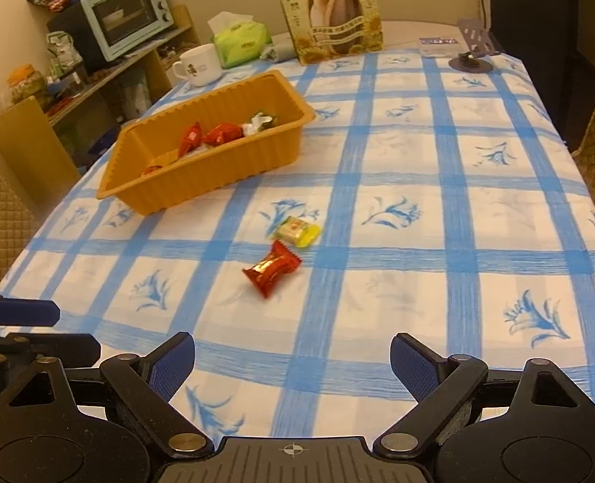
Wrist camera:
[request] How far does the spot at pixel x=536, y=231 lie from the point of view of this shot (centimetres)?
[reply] About 29.1 centimetres.
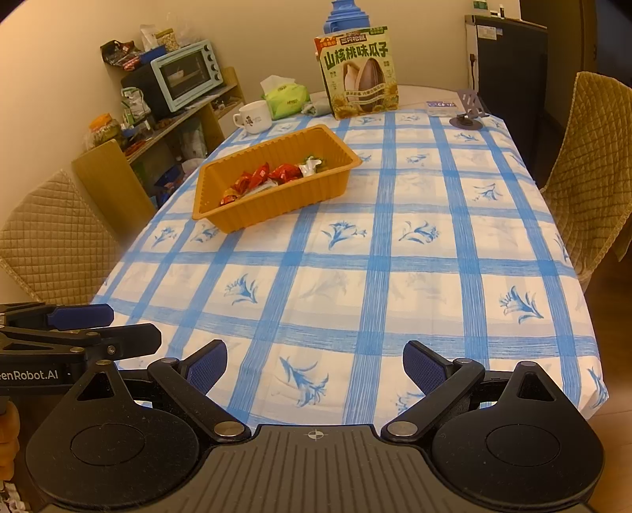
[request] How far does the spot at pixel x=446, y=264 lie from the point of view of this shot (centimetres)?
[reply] About 34.7 centimetres.
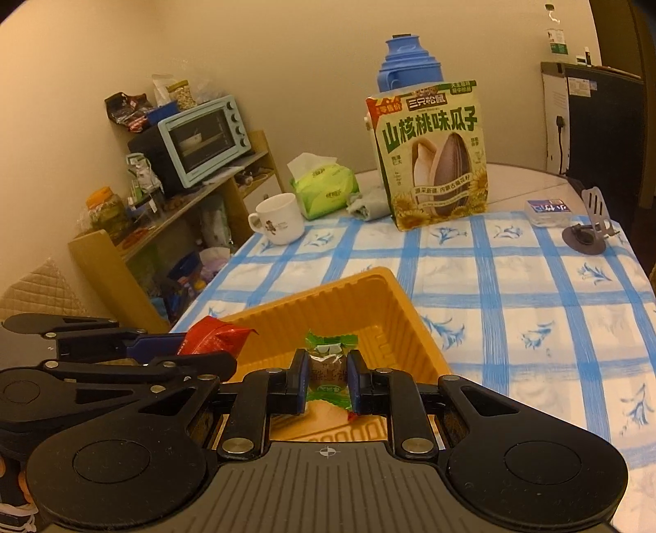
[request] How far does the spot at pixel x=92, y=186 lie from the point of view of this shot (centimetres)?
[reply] About 90.6 centimetres.
